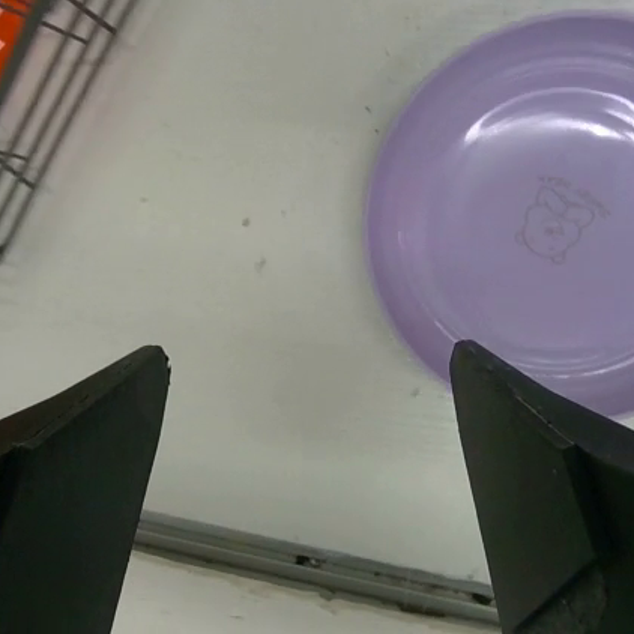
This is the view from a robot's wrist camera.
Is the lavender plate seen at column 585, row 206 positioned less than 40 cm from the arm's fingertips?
yep

